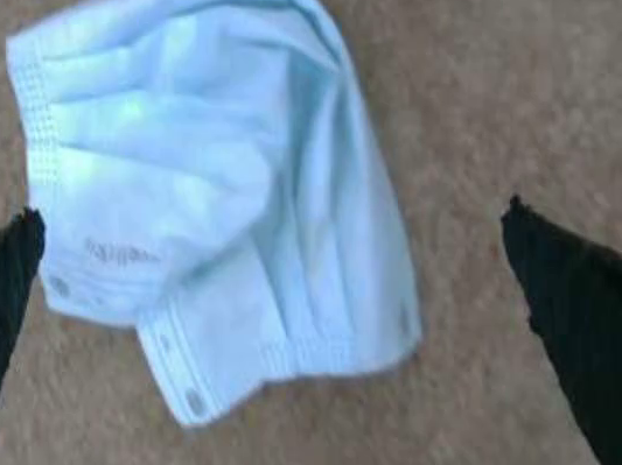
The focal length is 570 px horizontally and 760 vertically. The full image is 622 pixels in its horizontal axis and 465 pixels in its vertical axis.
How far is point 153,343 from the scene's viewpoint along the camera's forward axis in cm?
17.0

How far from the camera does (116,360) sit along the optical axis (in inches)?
7.20

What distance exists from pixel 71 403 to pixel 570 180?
165 mm

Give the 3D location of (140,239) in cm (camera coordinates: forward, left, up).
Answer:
(15.8, 4.8, -0.2)

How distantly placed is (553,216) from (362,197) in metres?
0.061

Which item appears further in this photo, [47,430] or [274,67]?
[47,430]

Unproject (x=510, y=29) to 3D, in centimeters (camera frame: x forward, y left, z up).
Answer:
(17.5, -5.7, 4.4)

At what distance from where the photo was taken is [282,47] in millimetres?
154

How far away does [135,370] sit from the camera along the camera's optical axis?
0.183 meters

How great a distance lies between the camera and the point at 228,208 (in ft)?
0.514

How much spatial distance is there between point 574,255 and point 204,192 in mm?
90

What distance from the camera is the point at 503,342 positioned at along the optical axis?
182 millimetres

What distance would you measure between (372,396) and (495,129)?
0.232 ft

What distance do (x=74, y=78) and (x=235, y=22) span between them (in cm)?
4.8

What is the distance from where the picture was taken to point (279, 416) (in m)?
0.185

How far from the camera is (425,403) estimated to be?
18.4cm

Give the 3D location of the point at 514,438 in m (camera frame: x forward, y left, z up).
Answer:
(0.185, -0.061, -0.048)

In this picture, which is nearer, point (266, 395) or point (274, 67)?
point (274, 67)

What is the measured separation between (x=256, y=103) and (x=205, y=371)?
2.46 inches

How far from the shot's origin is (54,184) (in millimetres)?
159

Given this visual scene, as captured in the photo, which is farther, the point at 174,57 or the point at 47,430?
the point at 47,430
